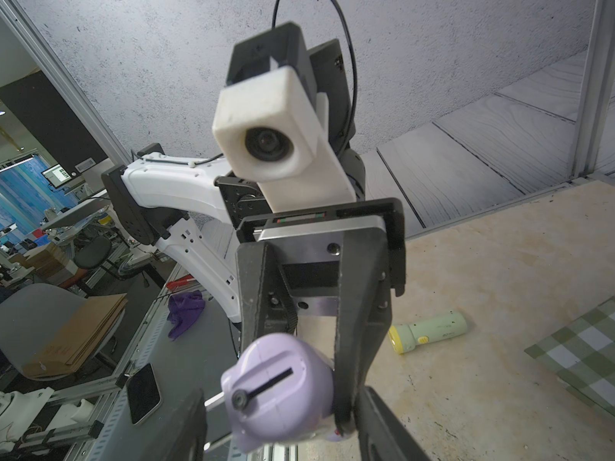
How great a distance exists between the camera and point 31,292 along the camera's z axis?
102.3cm

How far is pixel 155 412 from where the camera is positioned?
0.535 metres

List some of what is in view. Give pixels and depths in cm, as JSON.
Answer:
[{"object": "black plug", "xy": [240, 398], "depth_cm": 8.3}]

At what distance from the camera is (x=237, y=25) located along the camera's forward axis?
510mm

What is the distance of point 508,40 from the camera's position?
549mm

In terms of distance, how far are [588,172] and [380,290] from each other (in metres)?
0.778

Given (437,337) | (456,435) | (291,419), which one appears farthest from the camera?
(437,337)

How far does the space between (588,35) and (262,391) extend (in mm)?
803

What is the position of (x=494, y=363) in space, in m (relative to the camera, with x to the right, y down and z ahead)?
(0.277, 0.186, 0.404)

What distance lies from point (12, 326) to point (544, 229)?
1.720 meters

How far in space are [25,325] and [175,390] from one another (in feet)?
3.053

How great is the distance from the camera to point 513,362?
0.396 metres

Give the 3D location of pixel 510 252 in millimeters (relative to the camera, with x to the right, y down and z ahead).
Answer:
(389, 42, 538)

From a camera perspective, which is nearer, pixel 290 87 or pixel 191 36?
pixel 290 87

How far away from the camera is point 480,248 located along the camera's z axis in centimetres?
57.1

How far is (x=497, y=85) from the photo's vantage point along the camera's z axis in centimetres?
58.3

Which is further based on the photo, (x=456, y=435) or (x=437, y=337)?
(x=437, y=337)

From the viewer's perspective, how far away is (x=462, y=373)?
15.98 inches
